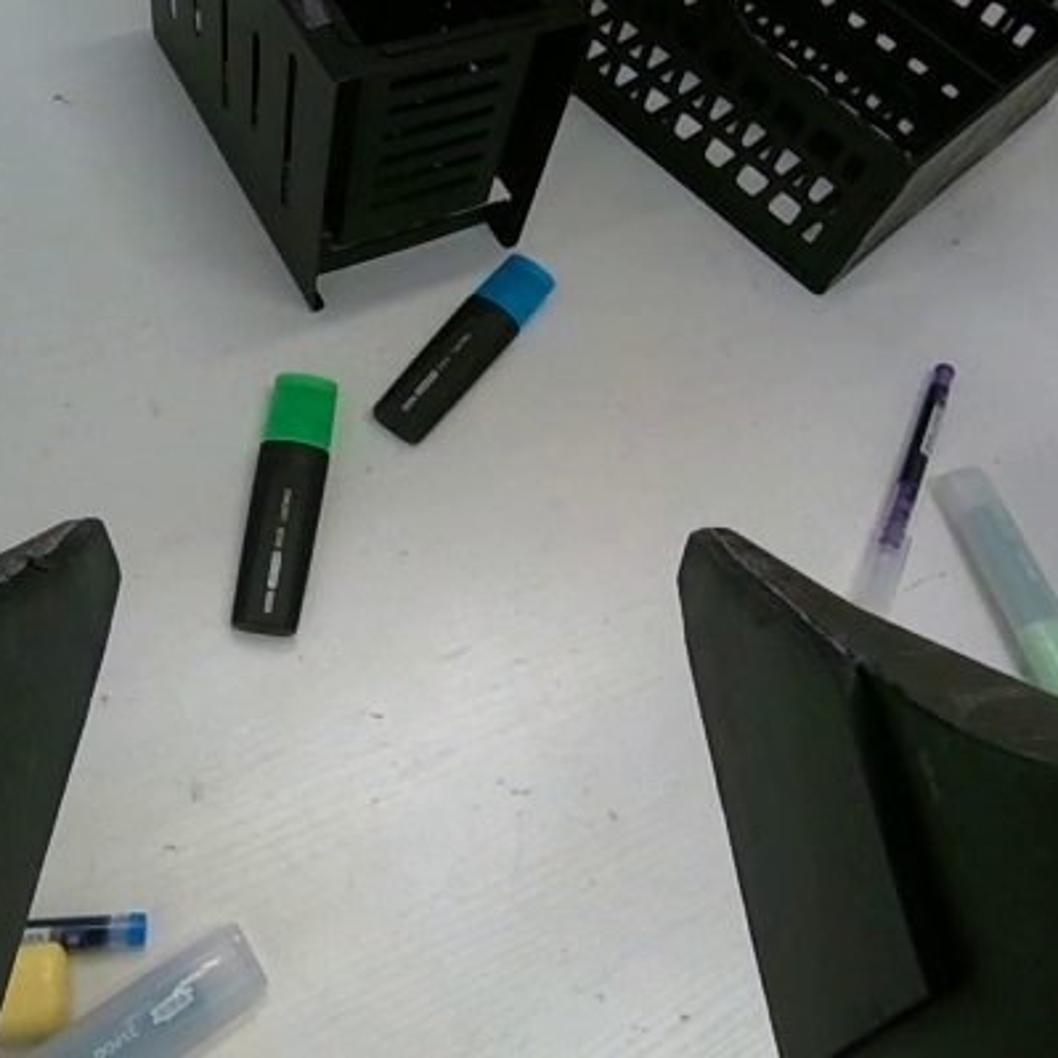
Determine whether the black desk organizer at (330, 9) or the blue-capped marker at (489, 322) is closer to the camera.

black desk organizer

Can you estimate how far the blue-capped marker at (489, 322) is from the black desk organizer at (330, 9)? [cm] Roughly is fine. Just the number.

14

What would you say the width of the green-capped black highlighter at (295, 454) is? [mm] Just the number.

26

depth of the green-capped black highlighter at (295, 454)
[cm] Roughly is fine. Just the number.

40

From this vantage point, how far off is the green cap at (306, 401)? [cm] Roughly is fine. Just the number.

41

